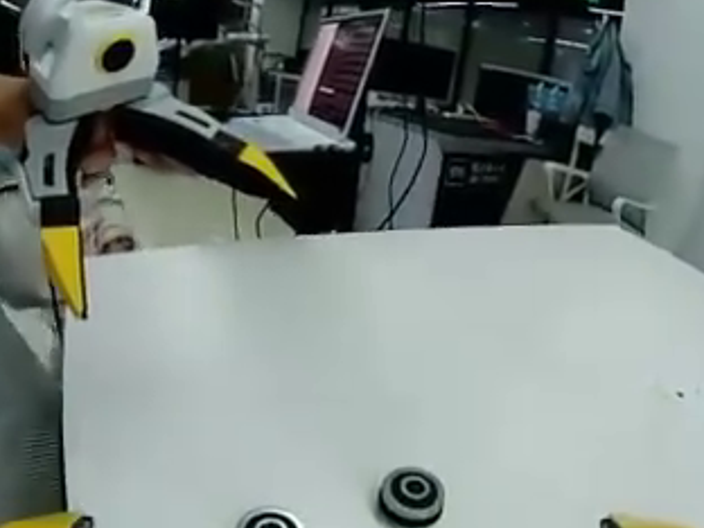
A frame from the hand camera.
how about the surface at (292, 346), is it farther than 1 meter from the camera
no
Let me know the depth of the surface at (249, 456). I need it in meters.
approximately 0.307 meters
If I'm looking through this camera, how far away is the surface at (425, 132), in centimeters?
approximately 213.9 centimeters
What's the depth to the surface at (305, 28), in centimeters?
approximately 450.3 centimeters
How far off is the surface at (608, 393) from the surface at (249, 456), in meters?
approximately 0.359 meters
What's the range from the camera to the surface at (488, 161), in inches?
approximately 89.4 inches
